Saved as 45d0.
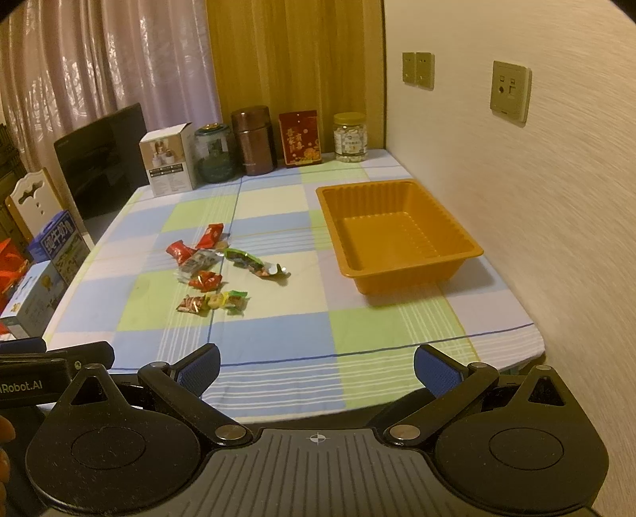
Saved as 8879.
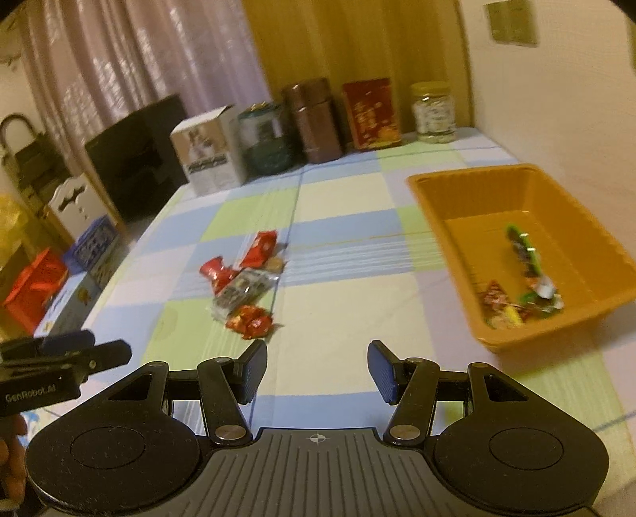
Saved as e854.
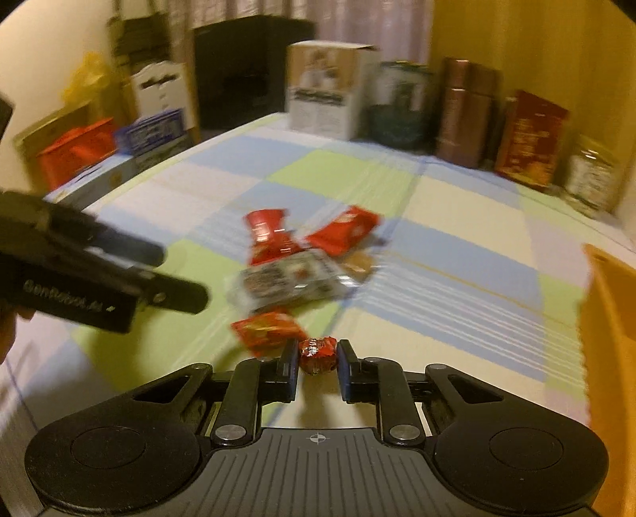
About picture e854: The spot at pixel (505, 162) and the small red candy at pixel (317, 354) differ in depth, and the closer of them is the small red candy at pixel (317, 354).
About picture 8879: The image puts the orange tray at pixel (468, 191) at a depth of 36 cm.
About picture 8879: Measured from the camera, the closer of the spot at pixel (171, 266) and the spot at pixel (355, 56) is the spot at pixel (171, 266).
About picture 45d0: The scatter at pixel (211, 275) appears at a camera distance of 48 cm.
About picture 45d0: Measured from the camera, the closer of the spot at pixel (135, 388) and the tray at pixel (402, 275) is the spot at pixel (135, 388).
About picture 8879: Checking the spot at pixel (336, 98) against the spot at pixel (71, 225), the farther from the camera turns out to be the spot at pixel (71, 225).
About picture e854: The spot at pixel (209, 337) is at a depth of 19 cm.
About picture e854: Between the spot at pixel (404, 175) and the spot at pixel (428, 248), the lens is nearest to the spot at pixel (428, 248).
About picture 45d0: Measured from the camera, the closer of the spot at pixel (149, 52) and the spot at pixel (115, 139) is the spot at pixel (115, 139).
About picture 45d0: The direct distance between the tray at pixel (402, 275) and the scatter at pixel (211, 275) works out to 30 cm.
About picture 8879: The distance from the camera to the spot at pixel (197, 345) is 33 cm.
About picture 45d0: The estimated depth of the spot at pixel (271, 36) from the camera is 63 cm.
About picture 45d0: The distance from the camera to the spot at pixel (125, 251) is 58 cm.
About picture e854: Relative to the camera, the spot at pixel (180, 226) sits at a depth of 28 cm.
